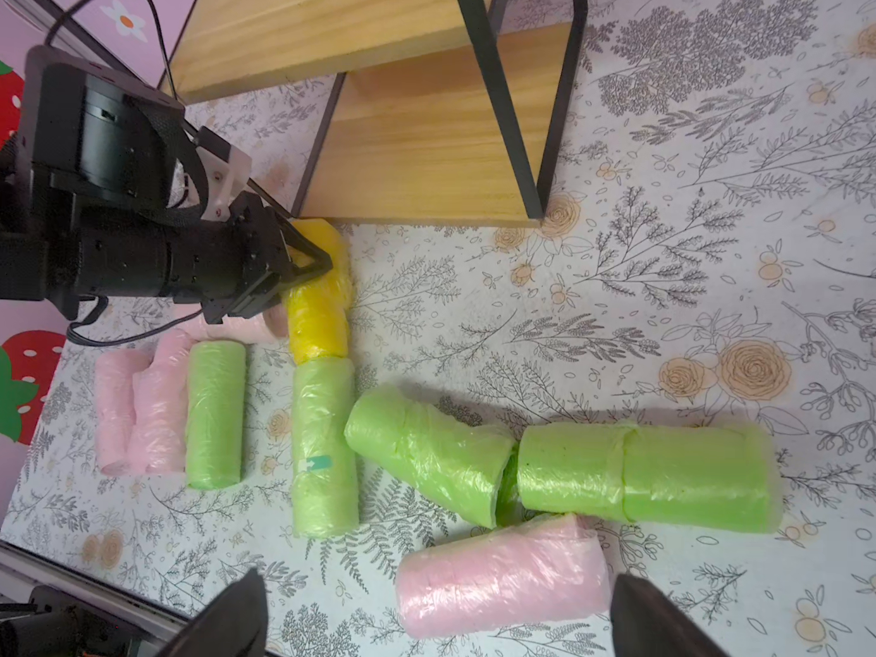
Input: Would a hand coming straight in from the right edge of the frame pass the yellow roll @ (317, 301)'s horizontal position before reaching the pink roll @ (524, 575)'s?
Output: No
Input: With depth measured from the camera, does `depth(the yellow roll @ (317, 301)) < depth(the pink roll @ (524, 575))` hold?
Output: No
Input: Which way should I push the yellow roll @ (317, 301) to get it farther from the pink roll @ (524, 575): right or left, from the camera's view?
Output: Left
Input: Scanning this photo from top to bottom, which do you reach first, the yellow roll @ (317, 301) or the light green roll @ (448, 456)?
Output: The yellow roll
